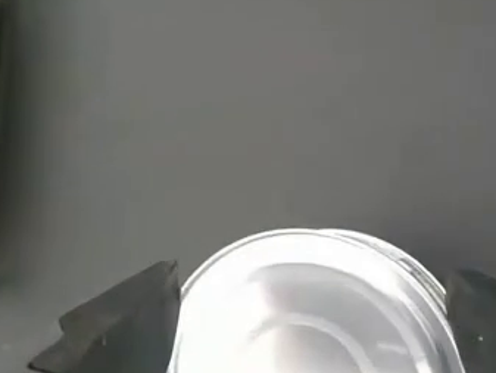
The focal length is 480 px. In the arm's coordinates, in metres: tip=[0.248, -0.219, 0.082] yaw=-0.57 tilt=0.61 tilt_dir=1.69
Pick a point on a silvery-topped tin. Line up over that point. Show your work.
Silvery-topped tin: pixel (309, 336)
Going straight down, the gripper lands at: (354, 273)
Error right in the image ≈ -0.015 m
Error up in the image ≈ -0.020 m
Image right, in the arm's axes = (cos(yaw), sin(yaw)) = (cos(-0.57), sin(-0.57)) = (0.842, -0.540)
Image up, in the arm's axes = (-sin(yaw), cos(yaw)) = (0.540, 0.842)
Move = error right × image right + error up × image up = -0.015 × (0.842, -0.540) + (-0.020) × (0.540, 0.842) = (-0.023, -0.009) m
New position = tip + move = (0.248, -0.219) + (-0.023, -0.009) = (0.225, -0.228) m
Length of the move = √((-0.023)² + (-0.009)²) = 0.025 m
Lined up already (within 0.02 m)? 0.025 ≥ 0.02, so no
